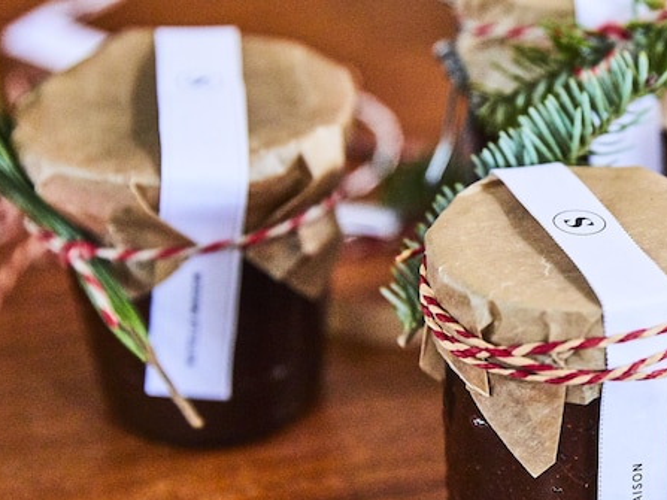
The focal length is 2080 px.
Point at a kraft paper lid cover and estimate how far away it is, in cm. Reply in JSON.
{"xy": [123, 151], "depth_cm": 53.3}
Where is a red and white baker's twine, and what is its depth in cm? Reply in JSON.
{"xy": [554, 373], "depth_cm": 45.8}
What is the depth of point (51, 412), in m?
0.603
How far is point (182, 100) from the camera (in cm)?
54.9
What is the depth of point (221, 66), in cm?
56.7
